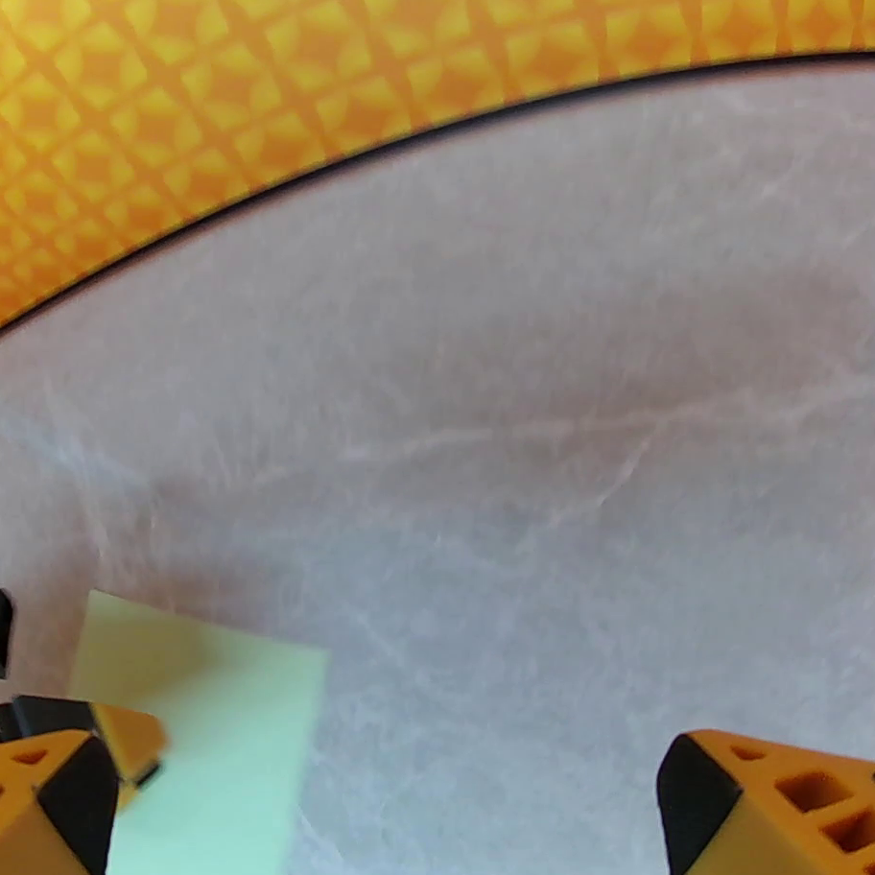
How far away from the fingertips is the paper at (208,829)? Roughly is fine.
11 inches
